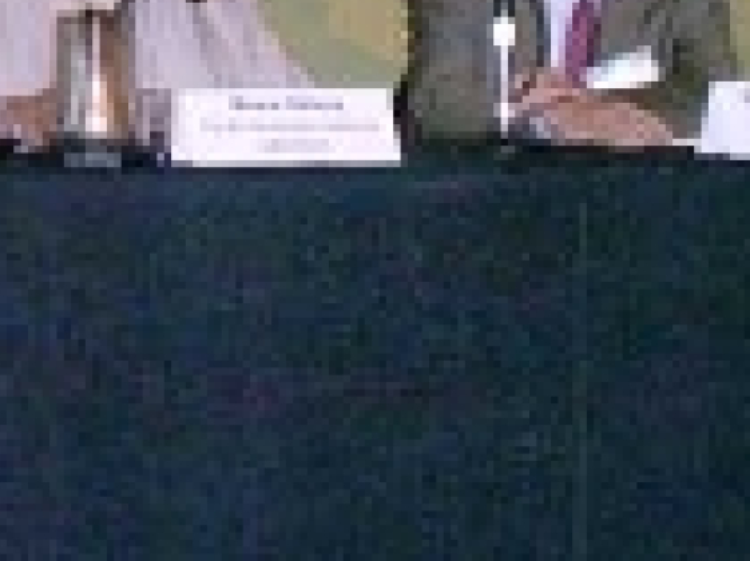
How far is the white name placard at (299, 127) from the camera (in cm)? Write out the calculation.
Edge pixels: (169, 127), (395, 127)
Real size: about 23.0 cm
Apparent size = 395 - 169 = 226 px
Focal length: about 7750 px
Distance from the camera = focal length * real size / apparent size = 7750 * 23.0 / 226 = 788.7 cm
